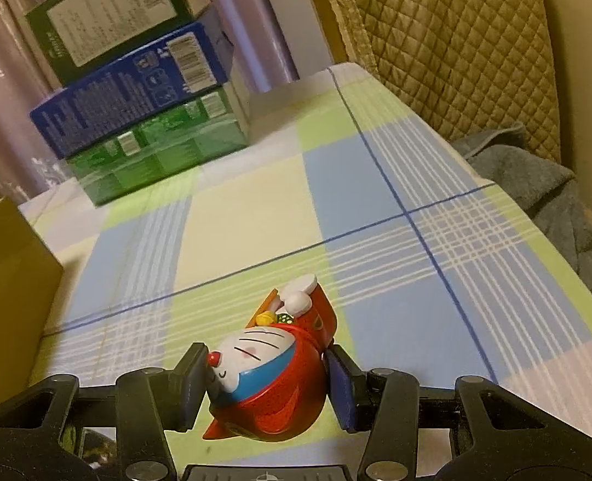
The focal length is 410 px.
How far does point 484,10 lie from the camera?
0.598 meters

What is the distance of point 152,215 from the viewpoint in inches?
19.77

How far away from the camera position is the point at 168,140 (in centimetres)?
53.1

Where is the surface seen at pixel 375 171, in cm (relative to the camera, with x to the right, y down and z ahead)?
(8.1, -7.0, 41.0)

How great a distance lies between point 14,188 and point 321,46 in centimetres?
158.6

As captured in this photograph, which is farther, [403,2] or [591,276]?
[403,2]

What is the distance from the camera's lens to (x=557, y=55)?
691mm

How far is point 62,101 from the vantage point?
47.3cm

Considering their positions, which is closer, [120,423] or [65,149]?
[120,423]

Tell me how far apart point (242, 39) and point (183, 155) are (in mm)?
1062

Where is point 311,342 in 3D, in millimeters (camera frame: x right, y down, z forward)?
(5, 33, 130)

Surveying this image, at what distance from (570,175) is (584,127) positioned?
0.747 feet

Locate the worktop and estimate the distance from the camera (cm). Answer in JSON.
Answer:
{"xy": [245, 226], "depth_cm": 41.3}

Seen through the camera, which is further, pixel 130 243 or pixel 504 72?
pixel 504 72

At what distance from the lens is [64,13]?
0.401 metres

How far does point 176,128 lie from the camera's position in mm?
521

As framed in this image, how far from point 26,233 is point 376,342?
0.419 m

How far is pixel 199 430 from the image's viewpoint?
24.6 centimetres
